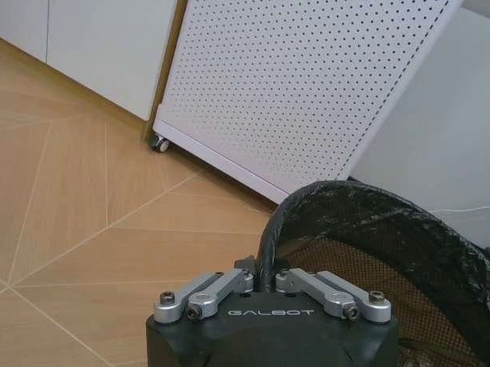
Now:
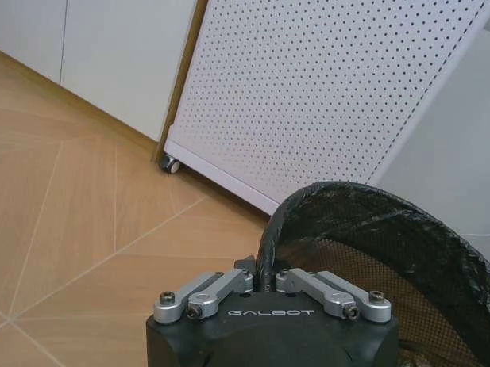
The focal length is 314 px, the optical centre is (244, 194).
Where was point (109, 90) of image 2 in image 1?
[96, 69]
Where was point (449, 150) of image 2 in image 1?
[430, 129]
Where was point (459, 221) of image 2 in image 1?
[438, 198]
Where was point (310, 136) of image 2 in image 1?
[295, 115]
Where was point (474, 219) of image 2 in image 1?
[452, 196]
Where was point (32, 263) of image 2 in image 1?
[29, 235]
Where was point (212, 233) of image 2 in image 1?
[201, 209]
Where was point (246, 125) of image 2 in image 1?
[233, 104]
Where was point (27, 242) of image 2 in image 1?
[22, 216]
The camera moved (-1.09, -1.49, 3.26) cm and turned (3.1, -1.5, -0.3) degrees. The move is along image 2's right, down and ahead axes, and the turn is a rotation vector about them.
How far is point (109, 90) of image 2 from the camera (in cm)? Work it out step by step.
In image 1: (96, 69)
Lens distortion: small
Corrected for the turn = (96, 69) rotated by (-3.1, 1.5, 0.3) degrees = (109, 89)
Parallax in y = 89 - 90 = -1 px, too small to triangulate
Depth ≈ 90.8 cm
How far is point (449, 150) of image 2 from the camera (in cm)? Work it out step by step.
In image 1: (430, 129)
Lens distortion: small
Corrected for the turn = (430, 129) rotated by (-3.1, 1.5, 0.3) degrees = (440, 147)
Parallax in x = 440 - 449 = -9 px, too small to triangulate
Depth ≈ 102.9 cm
